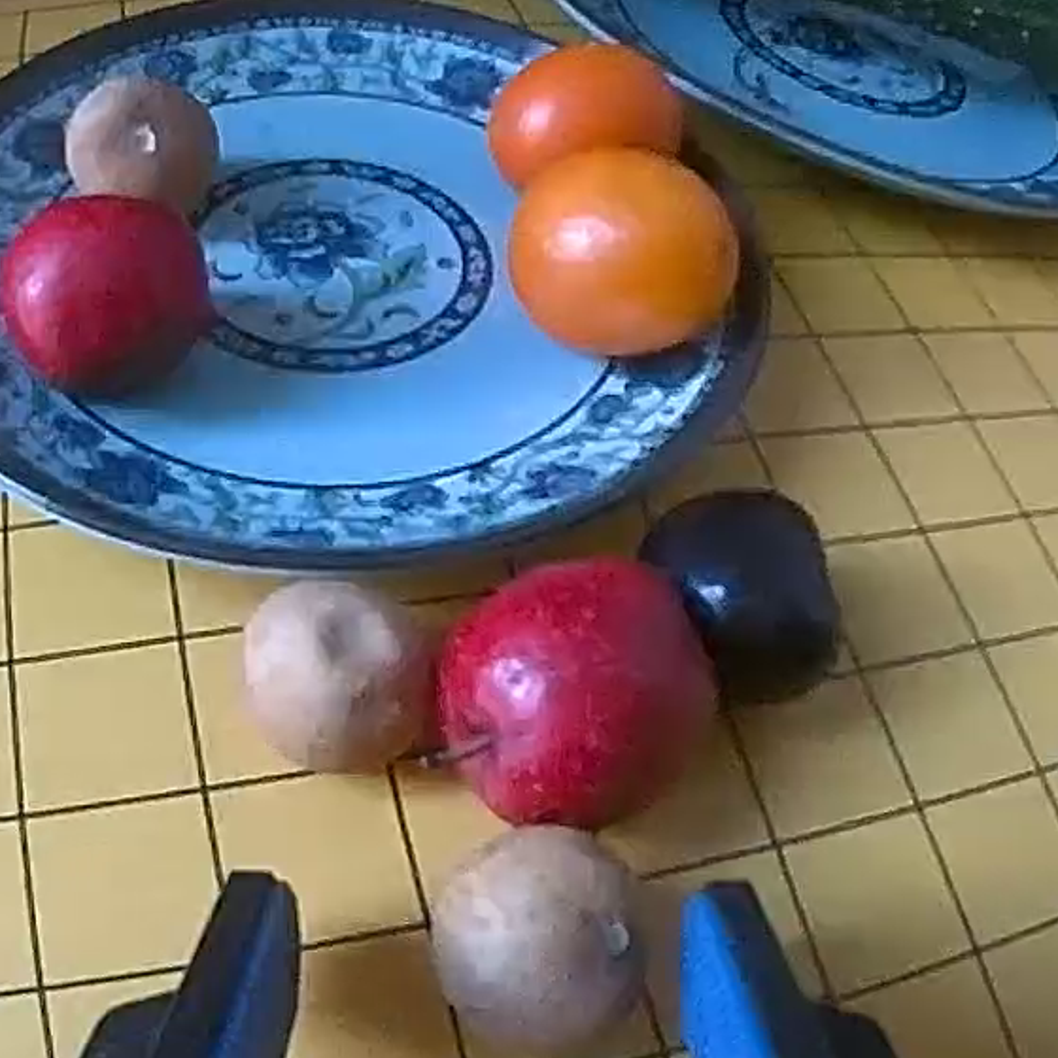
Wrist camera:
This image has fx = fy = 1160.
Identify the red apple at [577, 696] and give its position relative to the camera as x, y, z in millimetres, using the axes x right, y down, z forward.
(10, 9, 122)
